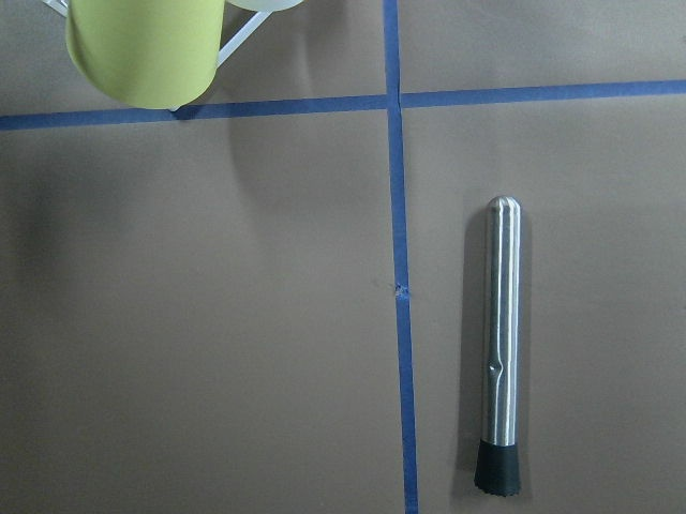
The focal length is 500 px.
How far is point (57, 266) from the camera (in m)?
0.35
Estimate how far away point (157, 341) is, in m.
0.36
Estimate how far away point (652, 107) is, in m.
0.35
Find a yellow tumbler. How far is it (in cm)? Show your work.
Position in the image: (146, 53)
Edges: (70, 54), (217, 54)
Size in the image = 217 − 70 = 147 px
Physical size ≈ 6.9 cm
Depth = focal length × physical size ÷ size in the image = 500 × 6.9 ÷ 147 = 23.5 cm
